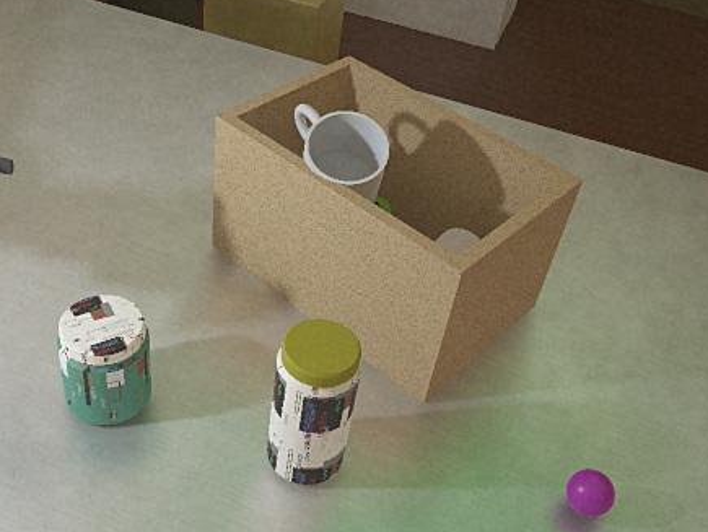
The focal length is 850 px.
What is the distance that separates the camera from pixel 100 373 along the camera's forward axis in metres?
0.696

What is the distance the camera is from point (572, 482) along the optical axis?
0.739m

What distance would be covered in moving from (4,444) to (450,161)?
0.518m

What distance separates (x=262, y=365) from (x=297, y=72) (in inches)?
22.56

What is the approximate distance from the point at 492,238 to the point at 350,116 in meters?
0.182

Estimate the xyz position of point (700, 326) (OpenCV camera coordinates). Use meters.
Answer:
(0.375, 0.065, 0.951)

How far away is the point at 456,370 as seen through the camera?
2.761ft

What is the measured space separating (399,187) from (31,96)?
523 mm

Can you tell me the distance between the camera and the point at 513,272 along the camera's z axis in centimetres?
81.4

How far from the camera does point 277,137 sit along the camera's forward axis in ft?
2.978

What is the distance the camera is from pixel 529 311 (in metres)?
0.932

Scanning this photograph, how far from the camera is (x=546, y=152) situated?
117.3 cm

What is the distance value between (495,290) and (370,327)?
0.402 ft

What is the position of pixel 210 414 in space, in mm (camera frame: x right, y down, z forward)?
(-131, 135, 773)

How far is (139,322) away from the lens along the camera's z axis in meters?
0.716

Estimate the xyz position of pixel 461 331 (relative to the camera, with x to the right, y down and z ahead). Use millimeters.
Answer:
(98, 59, 787)

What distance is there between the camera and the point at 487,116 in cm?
122.5

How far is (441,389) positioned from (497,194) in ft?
0.690
